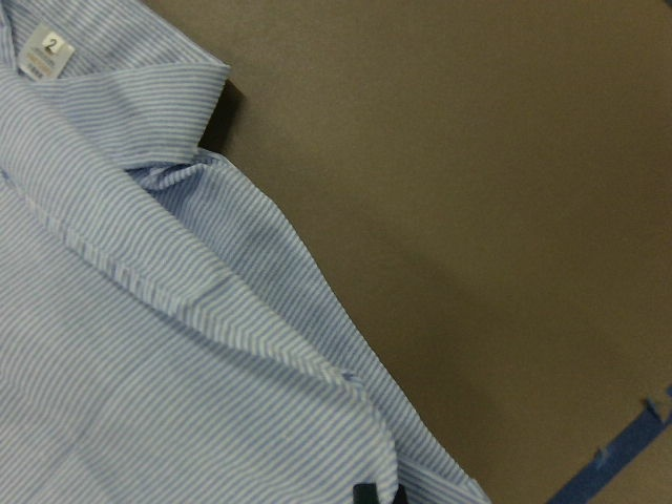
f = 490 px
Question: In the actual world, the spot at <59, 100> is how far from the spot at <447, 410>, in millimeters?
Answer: 220

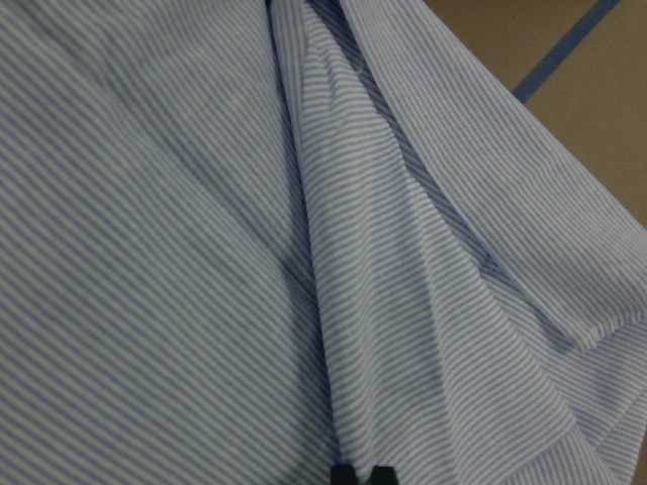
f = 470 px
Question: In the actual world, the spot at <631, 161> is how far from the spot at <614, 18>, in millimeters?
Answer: 92

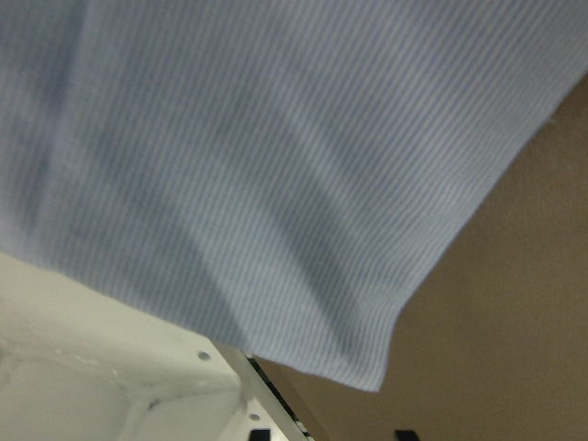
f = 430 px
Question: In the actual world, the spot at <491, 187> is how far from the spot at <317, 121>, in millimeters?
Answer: 63

